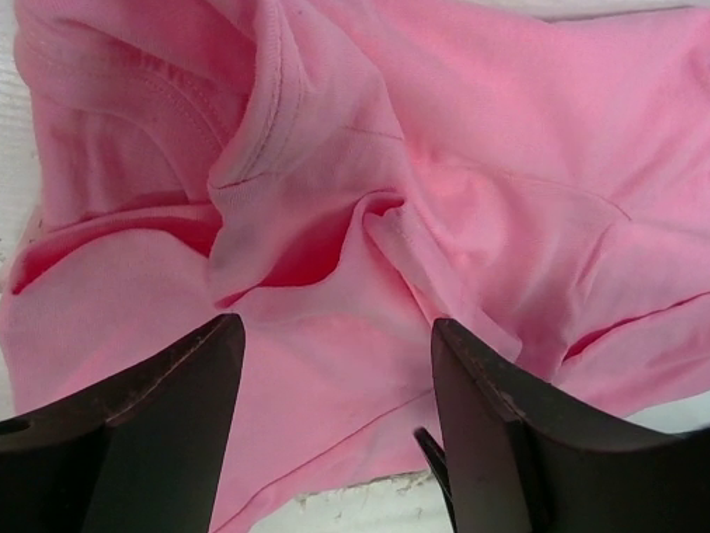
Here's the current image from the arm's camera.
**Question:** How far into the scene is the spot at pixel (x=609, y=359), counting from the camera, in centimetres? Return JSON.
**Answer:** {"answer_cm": 34.3}

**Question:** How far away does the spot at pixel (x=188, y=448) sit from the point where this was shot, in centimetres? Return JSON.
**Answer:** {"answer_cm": 10.5}

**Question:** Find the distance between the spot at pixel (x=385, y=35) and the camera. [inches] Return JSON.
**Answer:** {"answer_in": 6.6}

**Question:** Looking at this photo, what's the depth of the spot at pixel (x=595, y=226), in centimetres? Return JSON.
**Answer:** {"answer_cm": 25.3}

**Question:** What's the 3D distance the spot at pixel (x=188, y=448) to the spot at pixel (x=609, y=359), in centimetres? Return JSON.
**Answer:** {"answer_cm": 30.7}

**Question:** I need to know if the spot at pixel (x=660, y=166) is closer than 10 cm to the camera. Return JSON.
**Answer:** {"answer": false}

